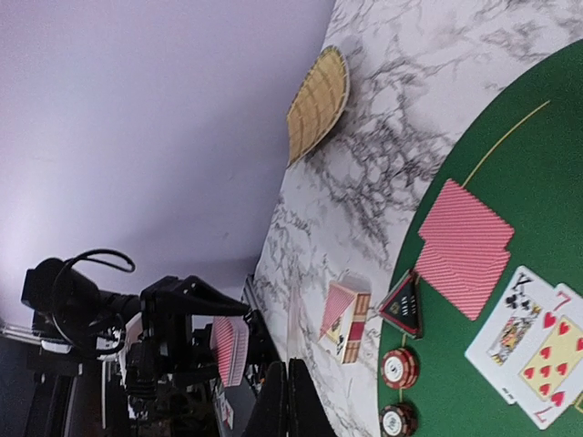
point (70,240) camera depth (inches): 24.5
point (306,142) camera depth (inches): 20.7
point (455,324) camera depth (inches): 9.2
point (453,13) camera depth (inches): 10.5
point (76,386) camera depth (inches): 115.6
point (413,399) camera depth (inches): 9.9
